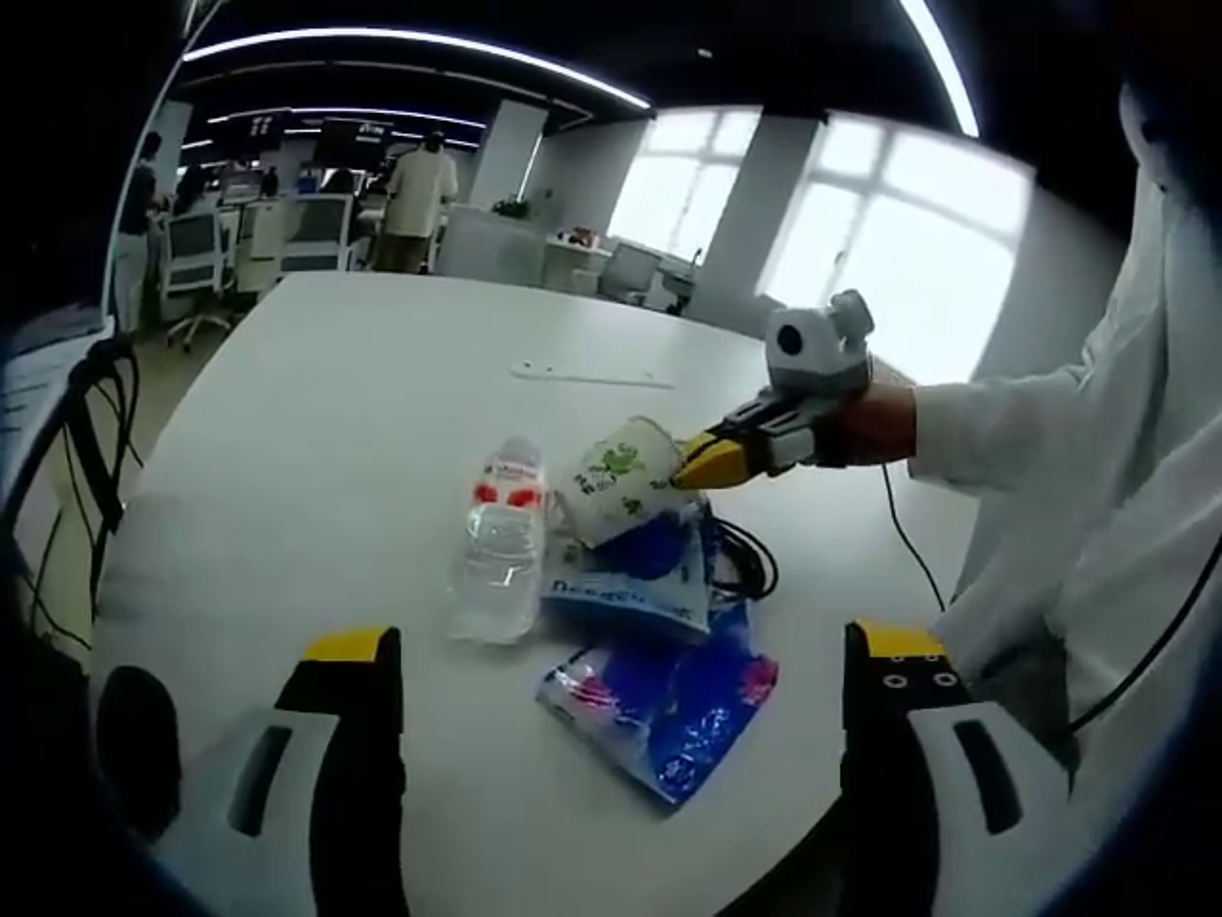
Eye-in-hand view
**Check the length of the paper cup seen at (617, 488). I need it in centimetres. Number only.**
8.6

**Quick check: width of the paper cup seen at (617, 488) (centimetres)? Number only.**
6.1

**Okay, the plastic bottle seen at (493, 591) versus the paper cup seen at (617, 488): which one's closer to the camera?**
plastic bottle

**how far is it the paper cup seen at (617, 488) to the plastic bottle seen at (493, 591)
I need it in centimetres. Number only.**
9.9

